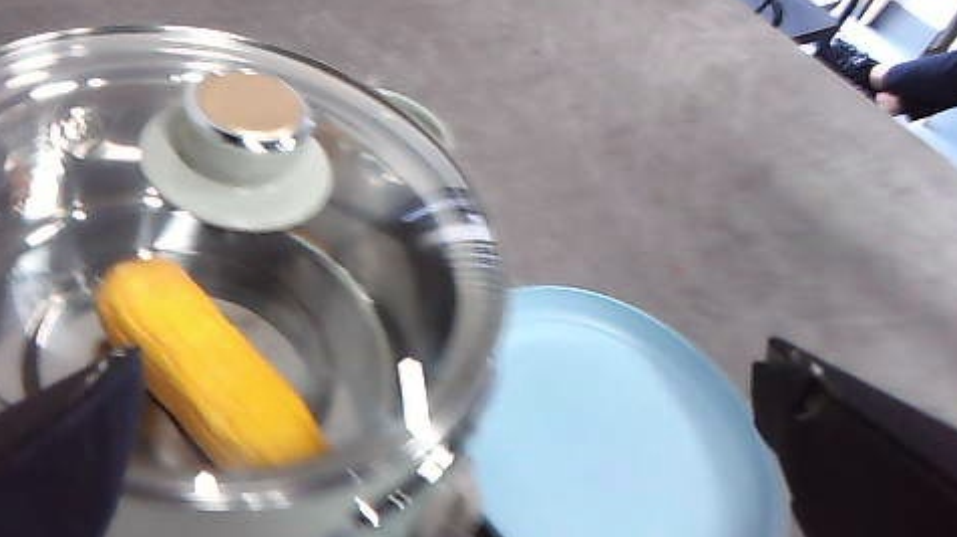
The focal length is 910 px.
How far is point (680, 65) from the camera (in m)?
0.896
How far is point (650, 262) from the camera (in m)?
0.656
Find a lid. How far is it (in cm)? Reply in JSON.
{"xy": [99, 210], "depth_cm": 41.6}
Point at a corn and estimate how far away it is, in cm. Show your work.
Position in the image: (208, 361)
Endpoints: (166, 410), (246, 334)
Size in pixels = √((246 - 166)² + (410 - 334)²) = 110 px
Actual size ≈ 3.9 cm
Distance = focal length × actual size / size in pixels = 910 × 3.9 / 110 = 32.3 cm
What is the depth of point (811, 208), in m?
0.779
